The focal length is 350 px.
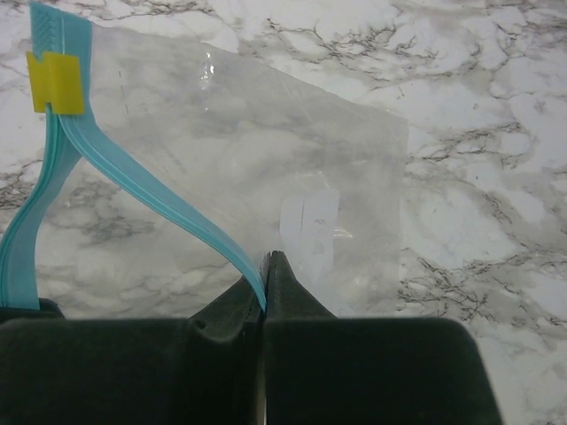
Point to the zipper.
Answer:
(151,181)

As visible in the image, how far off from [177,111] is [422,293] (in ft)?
1.01

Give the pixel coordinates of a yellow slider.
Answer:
[56,81]

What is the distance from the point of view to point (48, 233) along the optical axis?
0.32 metres

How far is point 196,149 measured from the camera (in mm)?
351

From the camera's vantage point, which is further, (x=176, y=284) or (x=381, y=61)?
(x=381, y=61)

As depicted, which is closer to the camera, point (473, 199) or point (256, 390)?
point (256, 390)

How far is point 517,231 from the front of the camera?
0.36 metres

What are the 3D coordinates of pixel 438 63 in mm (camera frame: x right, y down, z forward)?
(176, -174, 396)

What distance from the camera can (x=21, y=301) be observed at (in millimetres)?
129

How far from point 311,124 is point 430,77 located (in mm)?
151

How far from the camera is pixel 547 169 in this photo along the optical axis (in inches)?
14.91

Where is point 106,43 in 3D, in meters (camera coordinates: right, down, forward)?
(-0.191, -0.182, 0.367)

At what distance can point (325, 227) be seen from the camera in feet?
1.13

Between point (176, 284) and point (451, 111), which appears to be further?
point (451, 111)

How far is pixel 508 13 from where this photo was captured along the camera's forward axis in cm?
41.9

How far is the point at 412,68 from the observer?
0.39 metres

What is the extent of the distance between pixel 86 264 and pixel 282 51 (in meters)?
0.30

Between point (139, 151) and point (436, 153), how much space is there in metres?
0.31

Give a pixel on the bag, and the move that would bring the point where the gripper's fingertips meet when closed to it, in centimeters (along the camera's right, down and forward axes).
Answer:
(267,150), offset (-1.3, -8.5, 20.7)
